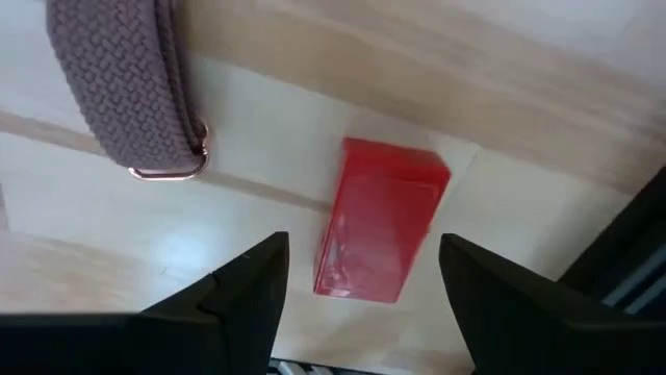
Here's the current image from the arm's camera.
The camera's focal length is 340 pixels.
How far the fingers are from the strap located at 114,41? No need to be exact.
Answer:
approximately 0.09m
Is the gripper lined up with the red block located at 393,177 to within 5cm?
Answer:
yes
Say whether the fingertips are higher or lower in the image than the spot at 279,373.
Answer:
higher
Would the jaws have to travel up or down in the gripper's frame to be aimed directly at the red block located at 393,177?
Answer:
up
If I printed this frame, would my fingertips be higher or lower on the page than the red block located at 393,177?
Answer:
lower
